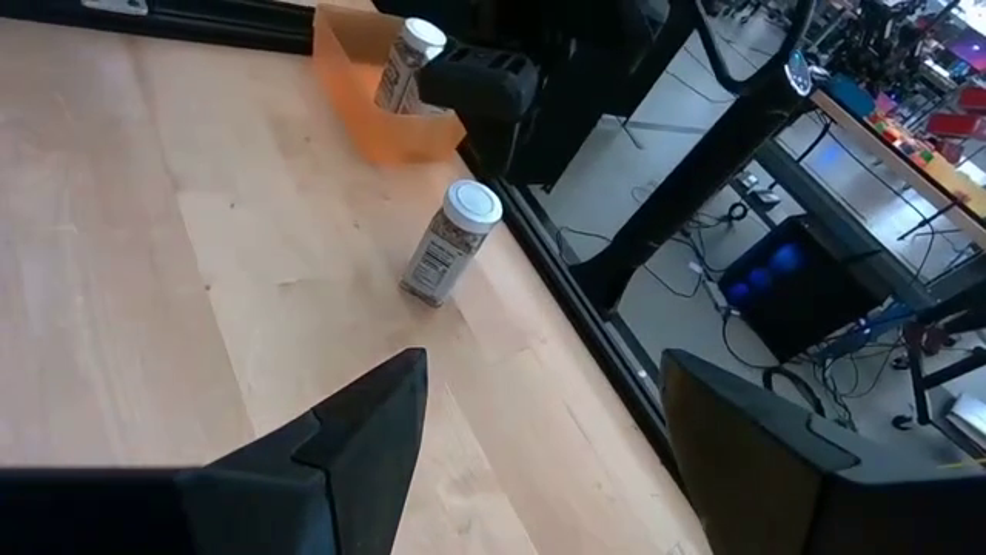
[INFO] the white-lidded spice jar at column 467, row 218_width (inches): 1.6
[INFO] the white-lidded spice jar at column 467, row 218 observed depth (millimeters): 361
